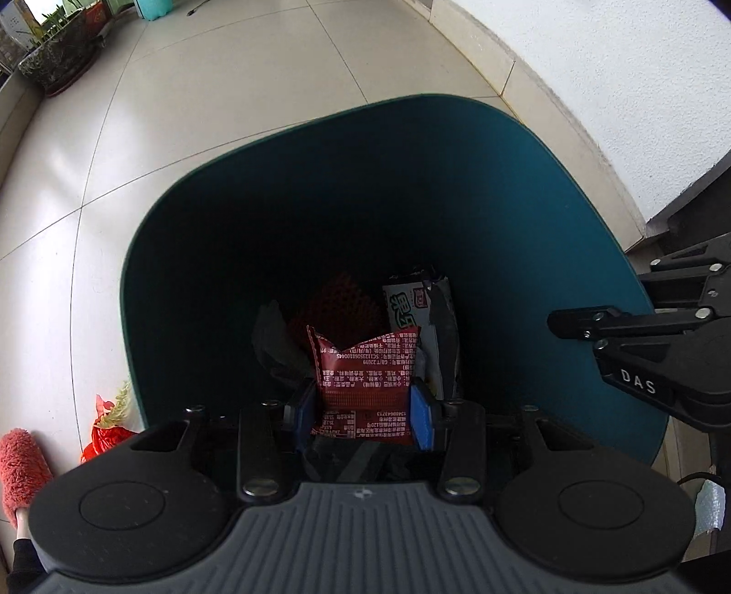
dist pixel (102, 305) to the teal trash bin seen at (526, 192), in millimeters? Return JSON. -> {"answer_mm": 562}
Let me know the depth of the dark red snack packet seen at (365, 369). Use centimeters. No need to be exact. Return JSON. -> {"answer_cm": 13}
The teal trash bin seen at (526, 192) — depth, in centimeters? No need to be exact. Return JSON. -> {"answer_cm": 18}
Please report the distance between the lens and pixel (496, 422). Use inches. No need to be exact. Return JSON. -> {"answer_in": 4}
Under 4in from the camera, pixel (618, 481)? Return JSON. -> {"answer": true}
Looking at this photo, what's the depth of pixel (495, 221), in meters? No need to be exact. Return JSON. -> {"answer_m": 0.22}
